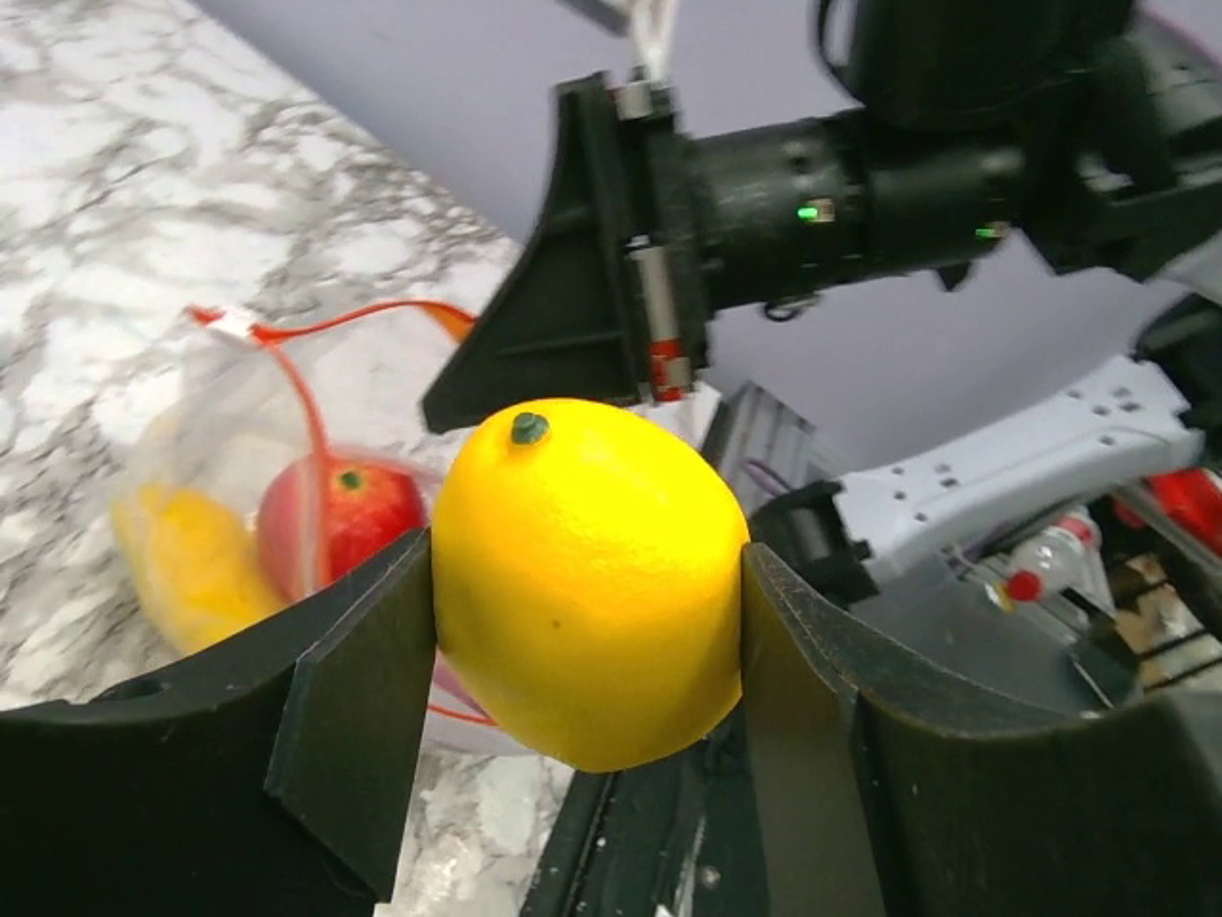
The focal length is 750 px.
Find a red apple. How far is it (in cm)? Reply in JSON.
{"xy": [375, 505], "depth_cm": 32.6}
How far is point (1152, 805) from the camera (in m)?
0.035
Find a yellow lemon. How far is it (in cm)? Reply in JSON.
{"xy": [587, 533], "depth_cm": 12.2}
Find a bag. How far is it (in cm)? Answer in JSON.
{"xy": [273, 524], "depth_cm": 32.7}
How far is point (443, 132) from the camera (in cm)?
72.7
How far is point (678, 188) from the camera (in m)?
0.215
